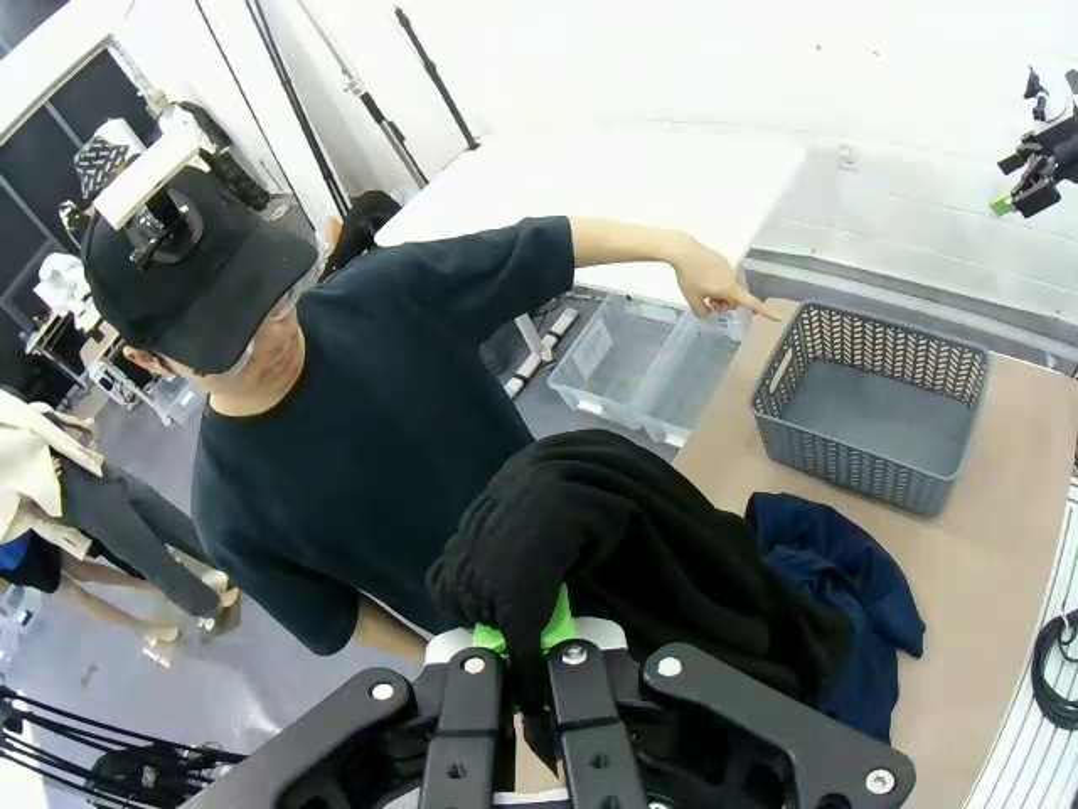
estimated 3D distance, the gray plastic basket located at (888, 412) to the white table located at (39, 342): 6.337m.
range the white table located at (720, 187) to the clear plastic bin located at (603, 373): 1.071m.
